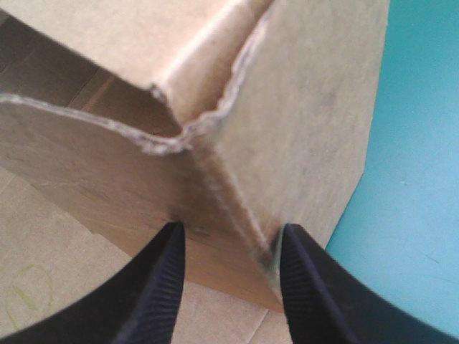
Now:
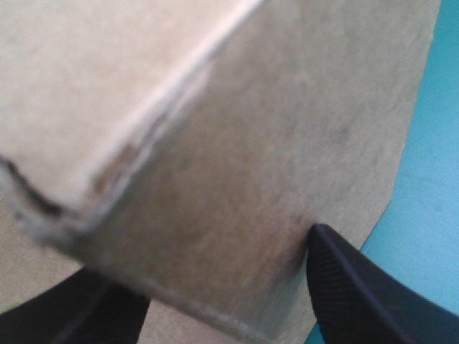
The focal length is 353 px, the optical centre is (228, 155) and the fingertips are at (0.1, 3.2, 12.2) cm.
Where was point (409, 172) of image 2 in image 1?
[378, 144]
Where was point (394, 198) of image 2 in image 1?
[367, 168]
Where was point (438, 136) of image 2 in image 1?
[397, 113]
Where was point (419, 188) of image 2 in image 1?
[386, 160]
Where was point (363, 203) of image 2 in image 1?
[345, 168]
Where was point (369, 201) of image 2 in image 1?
[349, 167]
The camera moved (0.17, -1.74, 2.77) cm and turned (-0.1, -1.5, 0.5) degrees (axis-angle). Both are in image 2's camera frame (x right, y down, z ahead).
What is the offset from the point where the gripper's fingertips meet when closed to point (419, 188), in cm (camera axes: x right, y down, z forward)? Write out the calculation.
In image 1: (386, 160)
Lens distortion: small
With the camera's turn undone = (386, 160) rotated by (0.1, 1.5, -0.5) degrees = (397, 158)
Shift in y = 158 - 188 = -30 px
Pixels from centre = 158 - 155 = 3 px
Depth = (focal length · move down - pixels from centre · move ahead) / shift = (353 · (-1.74) - 3 · 2.77) / (-30) = (-614.22 - 8.31) / (-30) = -622.53 / (-30) = 20.8 cm
Right of the camera ≈ 11.1 cm
Down from the camera ≈ 1.9 cm
From the fingertips = (right, down, depth) - fingertips = (11.1, 1.9, 20.8) - (0.1, 3.2, 12.2) = (11.0, -1.3, 8.6) cm
Would closing now pinch that exact spot? no
